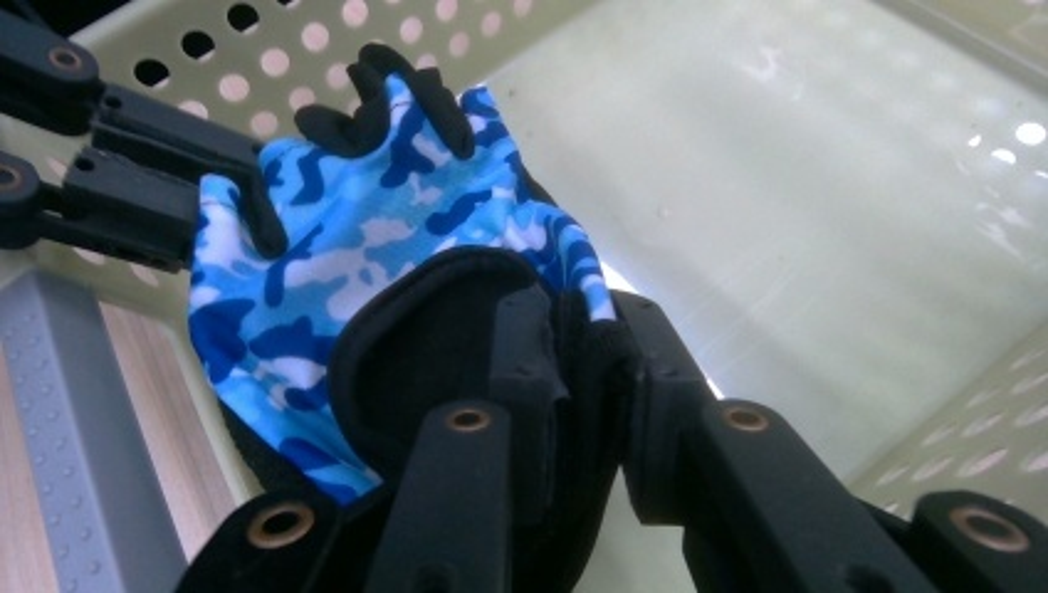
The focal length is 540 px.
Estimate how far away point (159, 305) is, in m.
0.147
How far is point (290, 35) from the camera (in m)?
0.168
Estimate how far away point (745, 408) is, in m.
0.070
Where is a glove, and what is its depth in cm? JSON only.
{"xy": [371, 211], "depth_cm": 9.2}
